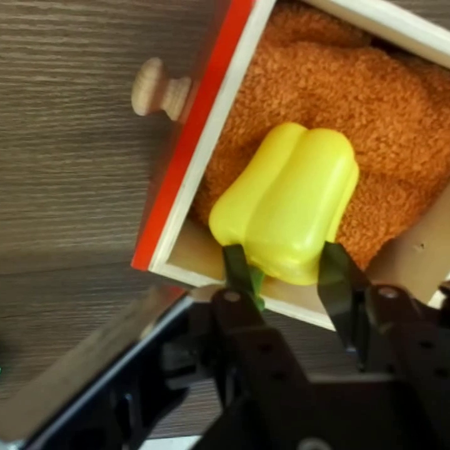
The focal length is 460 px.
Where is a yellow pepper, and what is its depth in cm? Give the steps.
Pixel: (279, 210)
Endpoints: (255, 266), (312, 129)
Apparent span = sqrt((312 - 255)^2 + (266 - 129)^2) = 148 px
Real span ≈ 5.6 cm
Distance from the camera = focal length * real span / apparent span = 460 * 5.6 / 148 = 17.4 cm
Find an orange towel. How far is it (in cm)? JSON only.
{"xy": [326, 82], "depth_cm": 17.5}
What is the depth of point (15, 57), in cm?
21.8
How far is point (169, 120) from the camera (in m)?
0.239
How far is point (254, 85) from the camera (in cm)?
17.4
